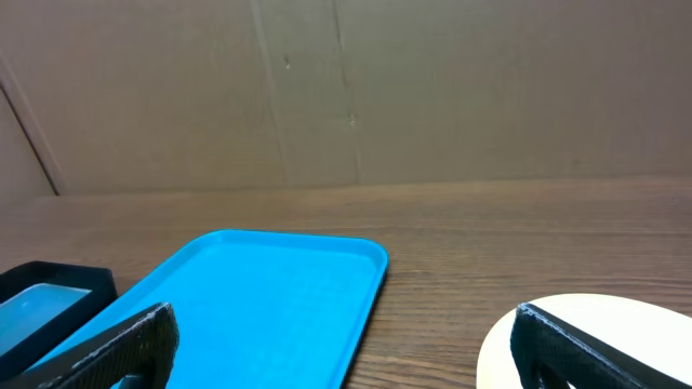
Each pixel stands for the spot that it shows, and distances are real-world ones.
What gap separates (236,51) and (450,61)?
36.0 centimetres

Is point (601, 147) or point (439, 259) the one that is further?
point (601, 147)

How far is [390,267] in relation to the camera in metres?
0.411

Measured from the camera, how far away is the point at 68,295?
445mm

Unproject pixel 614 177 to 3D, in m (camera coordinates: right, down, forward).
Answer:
(0.406, -0.023, 0.519)

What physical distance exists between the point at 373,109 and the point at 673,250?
16.44 inches

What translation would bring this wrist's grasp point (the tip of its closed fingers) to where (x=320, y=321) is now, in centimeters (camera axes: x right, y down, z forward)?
(-2.2, 9.3, 25.3)

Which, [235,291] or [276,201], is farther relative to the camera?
[276,201]

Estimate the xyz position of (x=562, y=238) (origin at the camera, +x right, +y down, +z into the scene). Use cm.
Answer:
(25.8, 5.3, 40.8)

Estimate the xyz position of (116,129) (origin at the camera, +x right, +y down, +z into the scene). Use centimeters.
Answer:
(-49.4, -14.0, 75.8)

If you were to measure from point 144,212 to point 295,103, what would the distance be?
0.378 metres

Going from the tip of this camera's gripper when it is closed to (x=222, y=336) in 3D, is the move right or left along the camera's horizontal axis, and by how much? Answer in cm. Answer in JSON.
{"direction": "left", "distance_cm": 12.1}

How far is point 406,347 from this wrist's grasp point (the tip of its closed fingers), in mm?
240

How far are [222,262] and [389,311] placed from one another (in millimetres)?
247

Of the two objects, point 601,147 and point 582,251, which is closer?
point 582,251

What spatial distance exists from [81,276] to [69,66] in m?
0.515

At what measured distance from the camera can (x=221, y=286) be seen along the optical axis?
42.5 cm

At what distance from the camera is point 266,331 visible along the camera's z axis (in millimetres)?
347

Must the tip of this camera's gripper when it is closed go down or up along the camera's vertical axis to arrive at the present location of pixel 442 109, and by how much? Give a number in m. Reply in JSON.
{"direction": "up", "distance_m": 0.167}

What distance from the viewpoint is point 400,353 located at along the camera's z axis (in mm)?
301

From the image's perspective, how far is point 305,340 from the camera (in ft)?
1.075

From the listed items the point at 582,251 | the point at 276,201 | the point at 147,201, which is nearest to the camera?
the point at 582,251

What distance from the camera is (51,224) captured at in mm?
721

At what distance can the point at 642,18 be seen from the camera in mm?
439

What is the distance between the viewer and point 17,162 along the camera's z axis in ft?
2.773

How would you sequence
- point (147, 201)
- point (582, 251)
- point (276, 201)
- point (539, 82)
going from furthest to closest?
point (147, 201), point (276, 201), point (539, 82), point (582, 251)

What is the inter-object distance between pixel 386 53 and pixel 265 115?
0.244 metres
